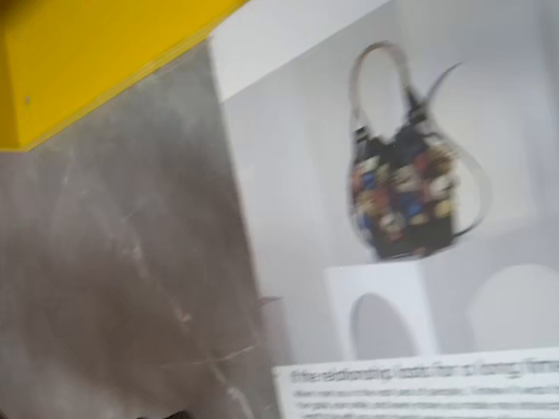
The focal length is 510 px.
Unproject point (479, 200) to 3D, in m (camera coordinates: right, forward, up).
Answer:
(0.066, 0.168, 0.003)

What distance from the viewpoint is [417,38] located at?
0.590ft

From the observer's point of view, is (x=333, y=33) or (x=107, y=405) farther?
(x=107, y=405)

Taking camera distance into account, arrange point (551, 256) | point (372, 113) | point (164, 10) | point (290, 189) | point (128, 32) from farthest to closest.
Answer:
point (128, 32) > point (164, 10) > point (290, 189) > point (372, 113) > point (551, 256)

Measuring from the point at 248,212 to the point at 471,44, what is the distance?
12.1 centimetres

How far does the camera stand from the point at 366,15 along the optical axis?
7.63 inches

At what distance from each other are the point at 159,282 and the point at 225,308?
73 mm

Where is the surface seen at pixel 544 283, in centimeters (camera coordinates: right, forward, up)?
(8.1, 15.5, -2.1)

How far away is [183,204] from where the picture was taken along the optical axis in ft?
1.142

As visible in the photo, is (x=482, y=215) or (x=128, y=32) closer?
(x=482, y=215)

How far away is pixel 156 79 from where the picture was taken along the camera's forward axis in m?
0.359

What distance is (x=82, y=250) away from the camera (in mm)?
450

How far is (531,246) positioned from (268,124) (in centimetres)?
12.1

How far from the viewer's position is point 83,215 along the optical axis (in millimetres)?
446

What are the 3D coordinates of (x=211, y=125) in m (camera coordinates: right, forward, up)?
(-0.043, 0.323, 0.049)

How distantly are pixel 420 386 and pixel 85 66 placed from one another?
0.343 m

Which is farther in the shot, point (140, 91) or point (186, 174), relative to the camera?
point (140, 91)

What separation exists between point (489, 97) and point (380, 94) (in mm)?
41

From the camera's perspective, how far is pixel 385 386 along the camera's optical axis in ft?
0.644

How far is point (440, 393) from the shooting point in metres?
0.180

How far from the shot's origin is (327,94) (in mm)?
208

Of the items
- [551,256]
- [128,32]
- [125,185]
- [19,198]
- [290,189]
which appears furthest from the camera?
[19,198]

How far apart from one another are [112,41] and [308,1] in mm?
213
